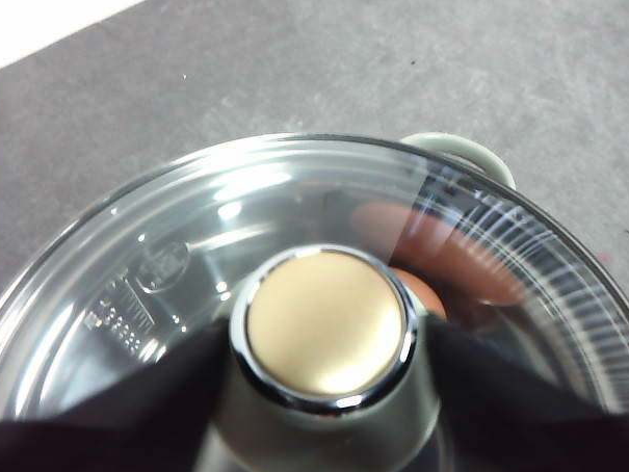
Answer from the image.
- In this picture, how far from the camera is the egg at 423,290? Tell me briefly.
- Approximately 22.6 cm.
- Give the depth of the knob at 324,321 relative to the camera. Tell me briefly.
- Roughly 11.4 cm.
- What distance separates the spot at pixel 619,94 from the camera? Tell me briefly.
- Depth: 44.6 cm.
